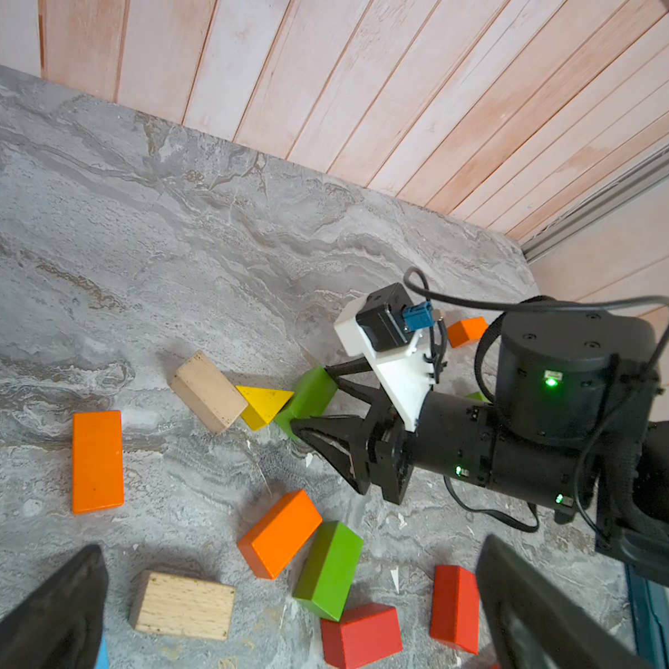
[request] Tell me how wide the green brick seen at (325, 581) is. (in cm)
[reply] 3.8 cm
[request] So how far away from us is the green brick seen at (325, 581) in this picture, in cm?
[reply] 28.4 cm
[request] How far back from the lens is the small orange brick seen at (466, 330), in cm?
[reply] 50.2 cm
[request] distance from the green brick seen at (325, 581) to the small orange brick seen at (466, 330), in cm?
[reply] 35.4 cm
